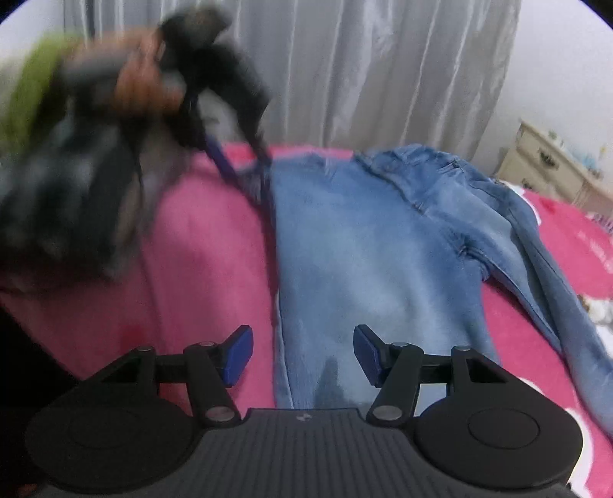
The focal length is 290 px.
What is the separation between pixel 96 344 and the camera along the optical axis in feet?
0.569

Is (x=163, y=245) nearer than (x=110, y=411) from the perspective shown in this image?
No

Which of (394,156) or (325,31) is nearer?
(394,156)

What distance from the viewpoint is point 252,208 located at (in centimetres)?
29.5

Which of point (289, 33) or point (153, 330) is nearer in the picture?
point (153, 330)

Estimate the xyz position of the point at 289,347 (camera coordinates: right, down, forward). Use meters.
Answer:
(-0.012, 0.059, 0.199)

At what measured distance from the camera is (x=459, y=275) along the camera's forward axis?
0.770 ft

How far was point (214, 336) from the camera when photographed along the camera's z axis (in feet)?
0.658

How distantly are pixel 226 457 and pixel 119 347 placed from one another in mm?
186

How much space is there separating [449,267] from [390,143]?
1.173 m

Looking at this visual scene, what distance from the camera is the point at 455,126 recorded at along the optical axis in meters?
1.073

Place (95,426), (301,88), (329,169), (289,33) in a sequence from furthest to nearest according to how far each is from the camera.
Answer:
(301,88) > (289,33) > (329,169) > (95,426)

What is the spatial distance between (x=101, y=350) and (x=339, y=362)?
18.3 centimetres

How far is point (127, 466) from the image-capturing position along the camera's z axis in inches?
1.36

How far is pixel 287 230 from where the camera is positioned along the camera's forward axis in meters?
0.250

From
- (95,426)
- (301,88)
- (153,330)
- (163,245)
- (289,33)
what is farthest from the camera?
(301,88)

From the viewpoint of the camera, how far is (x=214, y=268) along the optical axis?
24.0 cm

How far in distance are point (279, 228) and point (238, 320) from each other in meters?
0.087

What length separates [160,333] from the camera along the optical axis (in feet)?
0.628

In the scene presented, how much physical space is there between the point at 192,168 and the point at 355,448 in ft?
1.142

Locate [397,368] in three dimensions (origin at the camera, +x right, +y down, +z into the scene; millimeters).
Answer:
(28, 31, 80)

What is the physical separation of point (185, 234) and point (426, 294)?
0.740 ft

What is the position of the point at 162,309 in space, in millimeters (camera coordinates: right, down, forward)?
(-114, 35, 204)
